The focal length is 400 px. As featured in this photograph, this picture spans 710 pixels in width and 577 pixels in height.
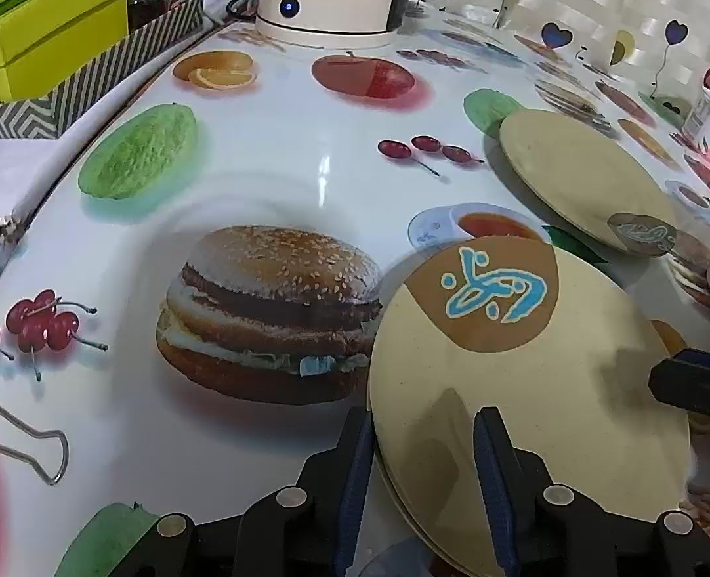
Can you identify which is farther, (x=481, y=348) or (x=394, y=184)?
(x=394, y=184)

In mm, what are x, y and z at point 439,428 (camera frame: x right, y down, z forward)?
(27, 46, 124)

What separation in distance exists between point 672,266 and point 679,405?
0.160 metres

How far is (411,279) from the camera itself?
0.147 metres

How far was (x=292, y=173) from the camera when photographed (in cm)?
21.3

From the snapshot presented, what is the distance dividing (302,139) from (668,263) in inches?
10.43

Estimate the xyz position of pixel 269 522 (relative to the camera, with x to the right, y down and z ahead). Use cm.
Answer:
(-1.8, 4.4, 6.8)

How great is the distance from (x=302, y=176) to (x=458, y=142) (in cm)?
11.3

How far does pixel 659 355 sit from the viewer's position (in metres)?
0.151

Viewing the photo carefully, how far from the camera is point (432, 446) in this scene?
11.9 cm

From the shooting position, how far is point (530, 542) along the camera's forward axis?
0.193ft

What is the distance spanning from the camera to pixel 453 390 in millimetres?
133

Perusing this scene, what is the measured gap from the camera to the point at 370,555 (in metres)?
0.115

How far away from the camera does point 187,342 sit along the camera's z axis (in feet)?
0.498

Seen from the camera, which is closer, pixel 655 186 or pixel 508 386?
pixel 508 386

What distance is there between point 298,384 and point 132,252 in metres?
0.104

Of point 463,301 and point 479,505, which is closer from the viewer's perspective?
point 479,505

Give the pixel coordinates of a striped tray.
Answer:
(73, 98)
